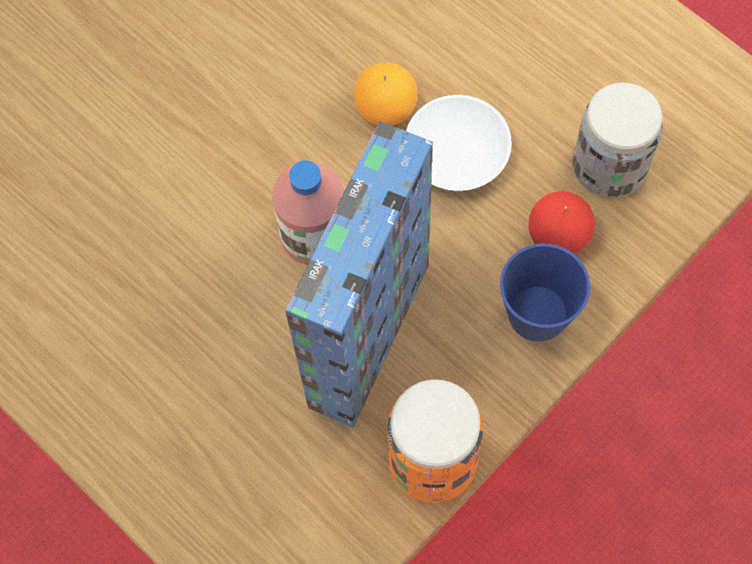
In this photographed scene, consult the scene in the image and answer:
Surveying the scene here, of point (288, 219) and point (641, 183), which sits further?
point (641, 183)

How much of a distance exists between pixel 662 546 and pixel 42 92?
1219 mm

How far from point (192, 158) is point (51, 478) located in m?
0.947

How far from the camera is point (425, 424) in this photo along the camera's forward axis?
4.079 feet

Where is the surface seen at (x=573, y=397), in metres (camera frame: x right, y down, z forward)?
(0.319, 0.187, 2.297)

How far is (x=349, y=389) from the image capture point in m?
1.270

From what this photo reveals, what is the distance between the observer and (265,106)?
151.6 centimetres

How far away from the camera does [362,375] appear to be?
131.1 centimetres

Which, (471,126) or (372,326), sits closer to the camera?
(372,326)

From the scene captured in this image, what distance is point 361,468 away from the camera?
137.1 centimetres

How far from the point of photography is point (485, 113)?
148.3 cm

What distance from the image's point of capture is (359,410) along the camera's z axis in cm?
137.7

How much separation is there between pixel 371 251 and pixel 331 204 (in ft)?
0.706

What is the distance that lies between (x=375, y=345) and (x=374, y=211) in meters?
0.193

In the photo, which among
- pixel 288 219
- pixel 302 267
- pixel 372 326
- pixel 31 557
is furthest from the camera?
pixel 31 557

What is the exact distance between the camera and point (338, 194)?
53.67 inches

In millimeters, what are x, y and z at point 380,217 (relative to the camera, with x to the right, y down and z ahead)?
(3, -53, 1161)
